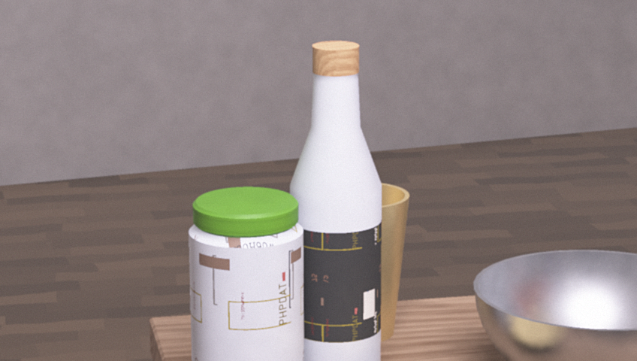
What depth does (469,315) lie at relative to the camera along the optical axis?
4.480 ft

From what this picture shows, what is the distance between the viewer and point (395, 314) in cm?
132.3

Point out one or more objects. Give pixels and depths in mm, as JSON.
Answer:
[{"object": "jar", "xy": [246, 276], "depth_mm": 1139}]

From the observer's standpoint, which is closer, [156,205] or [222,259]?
[222,259]

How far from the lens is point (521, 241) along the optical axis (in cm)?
377.0

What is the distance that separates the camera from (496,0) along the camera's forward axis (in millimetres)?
4475

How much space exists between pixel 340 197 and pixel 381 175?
3.089 m

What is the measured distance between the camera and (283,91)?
14.283ft

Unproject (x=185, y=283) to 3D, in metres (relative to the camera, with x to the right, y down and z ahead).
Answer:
(-0.254, 0.198, 3.515)

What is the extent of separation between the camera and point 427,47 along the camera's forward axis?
4.446 meters

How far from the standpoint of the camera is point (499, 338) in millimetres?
1195

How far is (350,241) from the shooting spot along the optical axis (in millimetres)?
1181

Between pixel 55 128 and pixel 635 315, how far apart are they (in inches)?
119.25

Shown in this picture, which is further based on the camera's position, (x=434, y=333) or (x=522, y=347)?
(x=434, y=333)

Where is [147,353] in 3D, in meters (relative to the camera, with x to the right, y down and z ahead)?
(-0.294, 0.297, 3.161)

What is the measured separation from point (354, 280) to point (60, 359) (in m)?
2.015

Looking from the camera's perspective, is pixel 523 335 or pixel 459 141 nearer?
pixel 523 335

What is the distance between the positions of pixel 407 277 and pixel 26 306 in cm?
72.9
